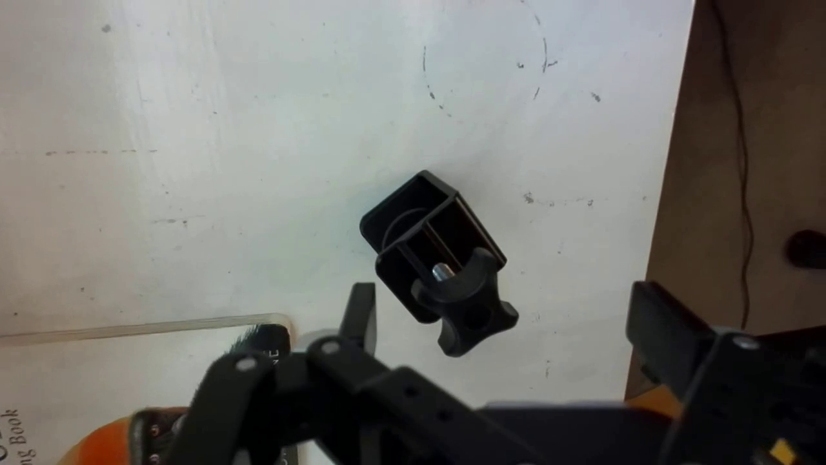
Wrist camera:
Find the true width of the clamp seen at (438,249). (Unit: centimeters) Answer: 5.4 centimeters
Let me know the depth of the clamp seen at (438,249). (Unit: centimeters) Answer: 21.8 centimeters
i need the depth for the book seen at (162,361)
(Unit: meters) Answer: 0.273 meters
